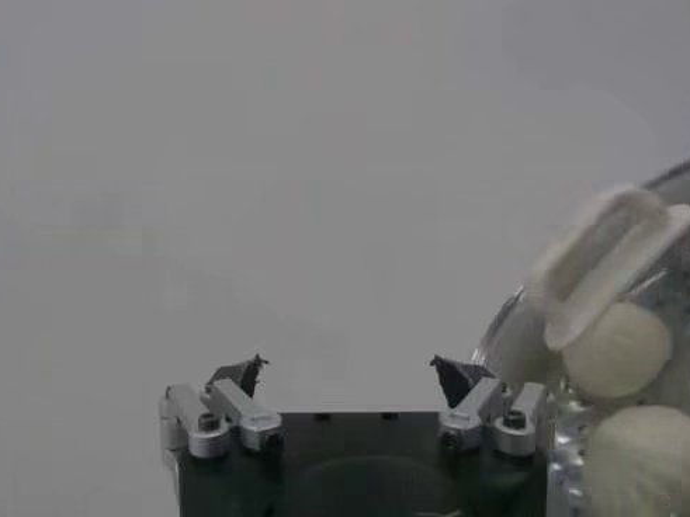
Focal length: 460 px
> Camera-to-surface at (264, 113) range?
49.1 centimeters
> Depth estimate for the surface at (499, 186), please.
50.7 centimeters
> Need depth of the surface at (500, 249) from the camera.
51.4 centimeters
